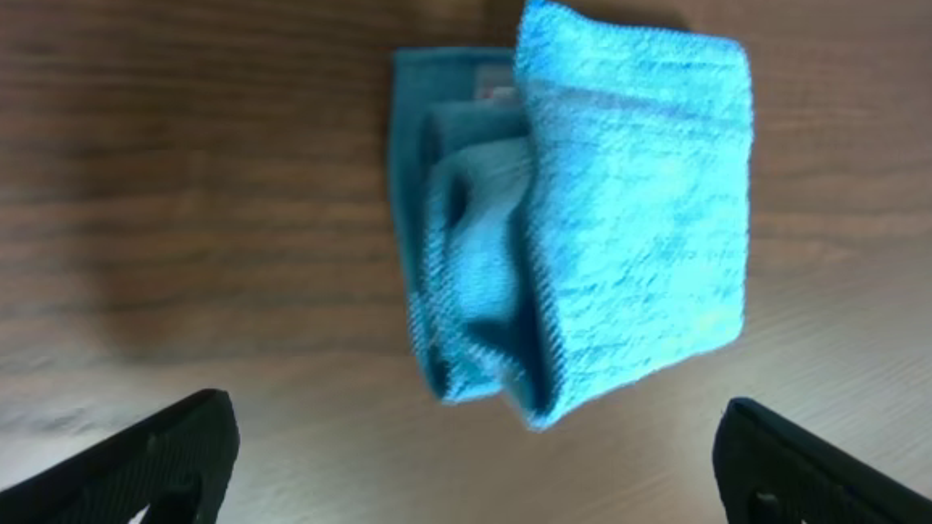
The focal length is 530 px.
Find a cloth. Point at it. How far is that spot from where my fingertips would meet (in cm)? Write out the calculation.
Where the fingertips would meet: pixel (466, 420), depth ≈ 9.5 cm
Cloth: pixel (570, 182), depth ≈ 15.7 cm
Ahead = object depth - fingertip depth = 15.7 - 9.5 = 6.2 cm
Right of the fingertips ≈ 3.0 cm
Down from the fingertips ≈ -4.9 cm
Distance = √(ahead² + right² + down²) = √(6.2² + 3.0² + (-4.9)²) = 8.5 cm
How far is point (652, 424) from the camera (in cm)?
23.9
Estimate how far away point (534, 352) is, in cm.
16.3
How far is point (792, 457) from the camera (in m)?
0.07
